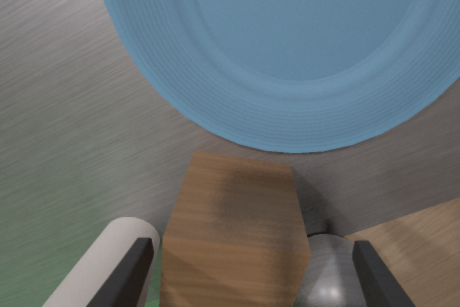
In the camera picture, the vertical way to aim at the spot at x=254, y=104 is up.
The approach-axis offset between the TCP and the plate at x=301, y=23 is 2.9 inches.
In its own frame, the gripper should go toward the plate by 1.1 inches to the right and 3.9 inches up.
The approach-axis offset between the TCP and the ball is 1.1 inches.
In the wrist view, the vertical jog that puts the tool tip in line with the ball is 2.3 inches down.
